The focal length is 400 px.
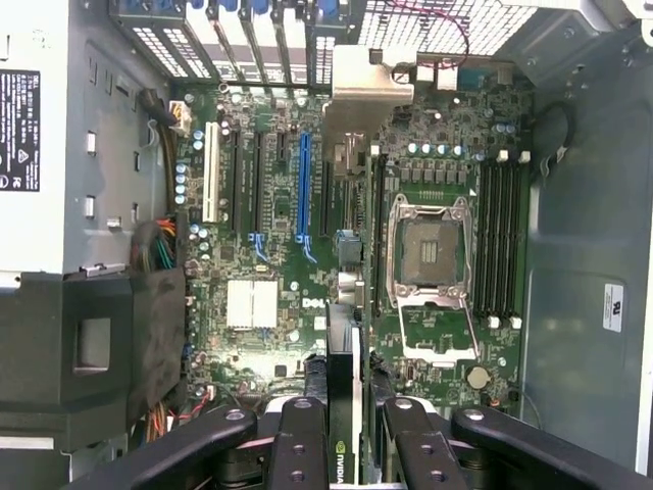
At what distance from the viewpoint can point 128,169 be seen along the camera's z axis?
0.943 ft

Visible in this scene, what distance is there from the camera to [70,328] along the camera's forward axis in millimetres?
217

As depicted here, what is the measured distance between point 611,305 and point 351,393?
0.717 ft

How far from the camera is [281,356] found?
0.365m

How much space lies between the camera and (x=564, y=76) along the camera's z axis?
292 mm

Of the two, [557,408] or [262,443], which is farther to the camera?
[557,408]

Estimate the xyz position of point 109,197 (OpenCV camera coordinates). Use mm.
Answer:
(-142, -34, 263)

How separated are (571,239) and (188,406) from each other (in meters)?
0.352

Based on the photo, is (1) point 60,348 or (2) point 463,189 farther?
(2) point 463,189

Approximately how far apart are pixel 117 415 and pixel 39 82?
197 mm

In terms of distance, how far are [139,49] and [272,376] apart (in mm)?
286

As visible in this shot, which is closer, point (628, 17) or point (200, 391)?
point (628, 17)

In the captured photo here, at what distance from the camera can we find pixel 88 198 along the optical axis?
0.238m

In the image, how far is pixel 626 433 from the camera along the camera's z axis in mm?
234

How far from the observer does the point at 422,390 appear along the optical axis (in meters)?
0.370

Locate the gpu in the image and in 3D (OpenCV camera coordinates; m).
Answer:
[346,348], at (0.007, 0.034, 0.137)

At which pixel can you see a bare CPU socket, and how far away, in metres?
[429, 251], 0.365 metres

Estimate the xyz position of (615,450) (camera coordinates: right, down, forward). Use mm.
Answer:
(177, 123, 243)

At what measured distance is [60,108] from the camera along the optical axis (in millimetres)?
215

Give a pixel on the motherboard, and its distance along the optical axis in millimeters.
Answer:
[275, 348], 365 millimeters
